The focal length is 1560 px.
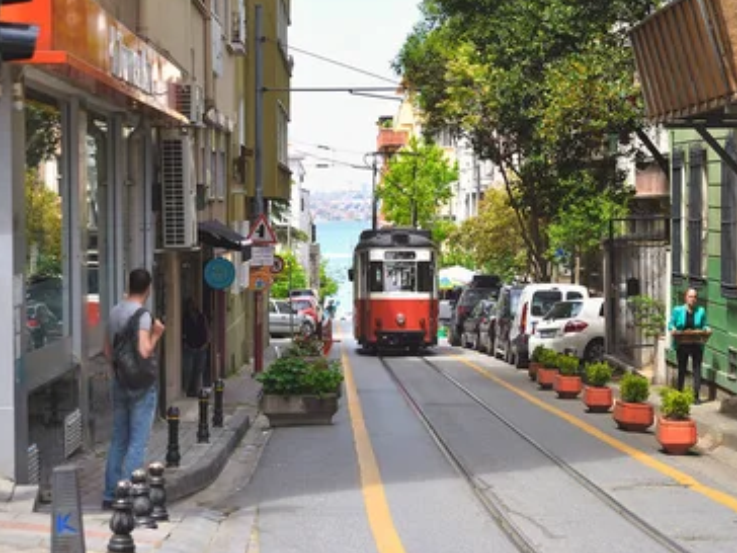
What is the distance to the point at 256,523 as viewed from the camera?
41.6 ft

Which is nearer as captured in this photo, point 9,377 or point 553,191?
point 9,377

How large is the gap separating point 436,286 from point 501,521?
102 ft

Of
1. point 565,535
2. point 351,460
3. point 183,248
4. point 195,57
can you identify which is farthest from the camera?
point 195,57

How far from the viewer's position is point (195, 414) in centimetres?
2257

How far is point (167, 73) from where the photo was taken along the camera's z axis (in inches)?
756

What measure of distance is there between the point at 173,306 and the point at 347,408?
3.22 m

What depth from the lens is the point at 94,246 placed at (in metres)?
17.3

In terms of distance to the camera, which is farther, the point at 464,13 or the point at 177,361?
the point at 464,13

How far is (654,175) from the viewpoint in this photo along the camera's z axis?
41.0 metres

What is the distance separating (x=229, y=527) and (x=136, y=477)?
6.98 ft

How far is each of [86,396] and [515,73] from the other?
1975 cm

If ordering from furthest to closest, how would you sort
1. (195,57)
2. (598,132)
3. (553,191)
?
(553,191)
(598,132)
(195,57)

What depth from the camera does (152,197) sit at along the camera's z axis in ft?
69.8

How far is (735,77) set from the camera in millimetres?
15087

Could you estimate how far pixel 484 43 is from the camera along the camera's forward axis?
36.2 m

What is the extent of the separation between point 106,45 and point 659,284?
697 inches

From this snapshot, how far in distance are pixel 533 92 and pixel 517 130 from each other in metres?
2.76

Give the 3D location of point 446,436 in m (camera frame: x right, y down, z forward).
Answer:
(0.99, 2.04, 19.84)

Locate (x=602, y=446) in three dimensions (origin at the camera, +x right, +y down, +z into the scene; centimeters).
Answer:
(276, 201, 1827)

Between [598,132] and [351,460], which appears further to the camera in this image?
[598,132]

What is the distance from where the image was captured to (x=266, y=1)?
134 feet

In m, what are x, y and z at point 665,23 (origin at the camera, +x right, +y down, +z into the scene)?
(3.32, -2.83, 17.26)
